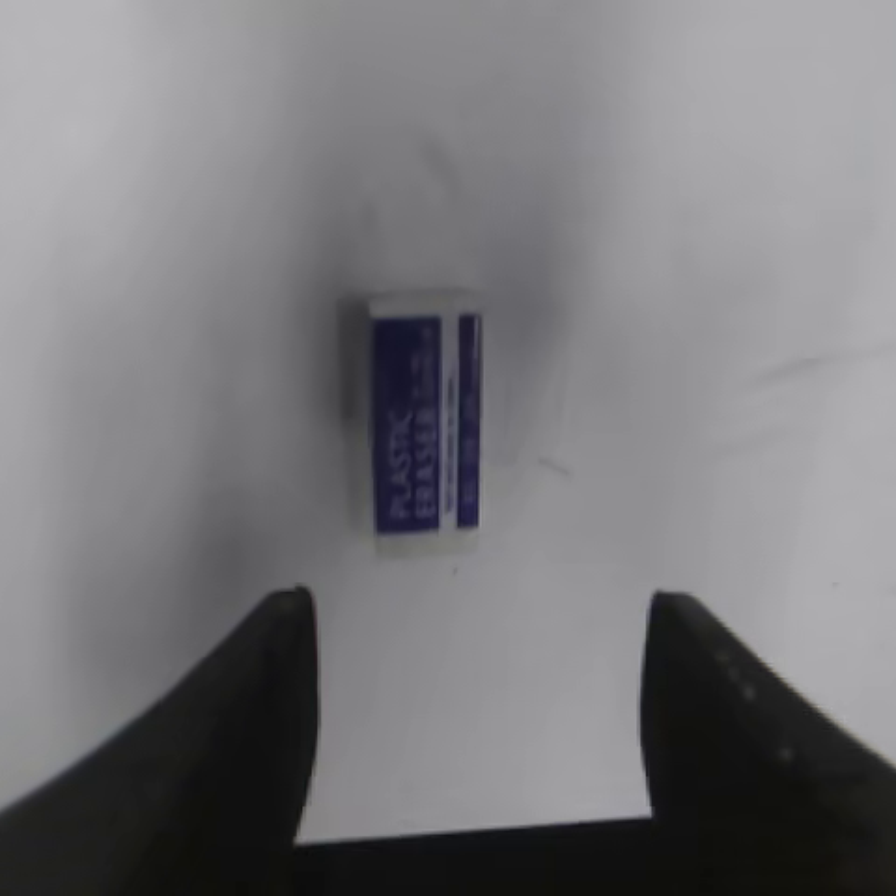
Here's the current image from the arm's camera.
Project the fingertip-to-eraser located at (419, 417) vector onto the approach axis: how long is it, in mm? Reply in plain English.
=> About 50 mm along the axis.
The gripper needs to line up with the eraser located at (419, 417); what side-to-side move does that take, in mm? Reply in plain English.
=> 10 mm to the left, approximately.
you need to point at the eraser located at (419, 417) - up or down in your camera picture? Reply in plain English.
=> Move the hand up.
